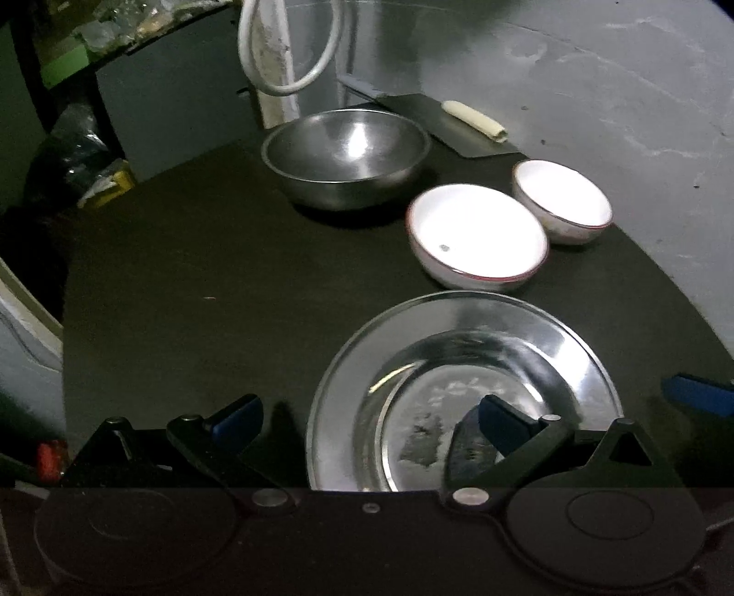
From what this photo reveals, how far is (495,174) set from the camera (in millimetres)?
293

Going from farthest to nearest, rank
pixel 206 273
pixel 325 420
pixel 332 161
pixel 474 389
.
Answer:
pixel 332 161 → pixel 206 273 → pixel 474 389 → pixel 325 420

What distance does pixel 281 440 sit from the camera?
0.530 ft

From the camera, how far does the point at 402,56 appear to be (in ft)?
1.280

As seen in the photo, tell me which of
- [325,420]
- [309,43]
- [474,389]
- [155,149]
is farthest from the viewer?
[155,149]

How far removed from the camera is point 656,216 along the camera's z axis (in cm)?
21.7

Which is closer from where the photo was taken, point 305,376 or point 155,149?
point 305,376

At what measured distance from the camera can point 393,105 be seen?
37.0cm

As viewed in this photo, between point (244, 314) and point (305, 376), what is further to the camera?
point (244, 314)

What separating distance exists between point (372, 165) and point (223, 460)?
0.254 m

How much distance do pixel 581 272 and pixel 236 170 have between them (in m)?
0.325

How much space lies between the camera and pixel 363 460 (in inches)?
5.77

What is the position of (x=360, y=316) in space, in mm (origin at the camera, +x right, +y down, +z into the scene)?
(-6, 2, 203)

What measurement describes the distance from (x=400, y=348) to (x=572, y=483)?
0.119 m

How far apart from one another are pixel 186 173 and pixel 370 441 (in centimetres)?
33.0

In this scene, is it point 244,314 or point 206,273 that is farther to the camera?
point 206,273

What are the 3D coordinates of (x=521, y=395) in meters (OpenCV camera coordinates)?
(0.082, 0.045, 0.170)

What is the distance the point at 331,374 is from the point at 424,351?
5.0 centimetres

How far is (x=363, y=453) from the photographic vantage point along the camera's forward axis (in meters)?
0.149

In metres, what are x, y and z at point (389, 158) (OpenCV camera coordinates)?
(0.015, -0.126, 0.259)

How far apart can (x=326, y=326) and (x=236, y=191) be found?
0.173 meters

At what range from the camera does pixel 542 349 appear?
0.173 m

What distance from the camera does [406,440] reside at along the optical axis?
6.23 inches
